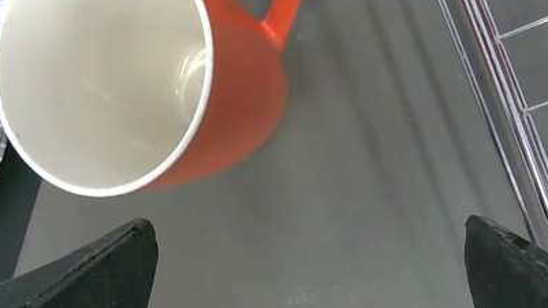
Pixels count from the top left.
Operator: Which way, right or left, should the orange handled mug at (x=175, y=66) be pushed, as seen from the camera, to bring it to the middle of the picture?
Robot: right
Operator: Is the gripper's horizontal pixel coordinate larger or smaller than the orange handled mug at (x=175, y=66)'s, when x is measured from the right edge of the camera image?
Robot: smaller
